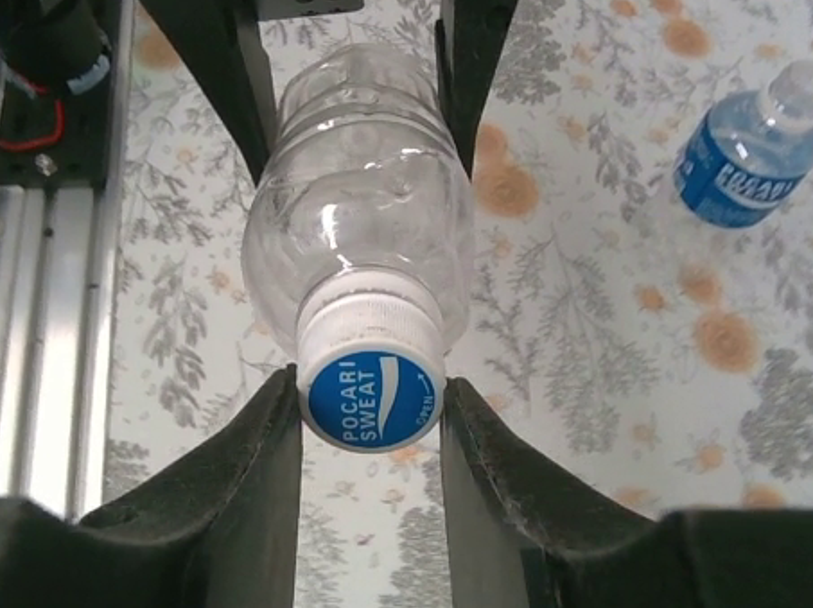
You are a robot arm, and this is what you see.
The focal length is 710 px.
In this wrist camera shot, should the blue-labelled bottle seen at (743, 160) be moved to the right or to the left to line up with the gripper?
left
To put the blue-labelled bottle seen at (743, 160) where the bottle cap seen at (372, 393) is, should it go right or left in the photo?
left
With the colourless bottle seen at (354, 223) as reference, answer right or left: where is the blue-labelled bottle seen at (743, 160) in the image?
right
Which vertical direction in the image is the colourless bottle seen at (354, 223) from the bottle cap seen at (372, 393)? Answer up or down.
up
To get the colourless bottle seen at (354, 223) over to the blue-labelled bottle seen at (743, 160), would it have to move closer to the camera or farther from the camera?
farther
To get the bottle cap seen at (372, 393) over to the blue-labelled bottle seen at (743, 160), would it have to move closer to the camera or farther from the camera?
farther
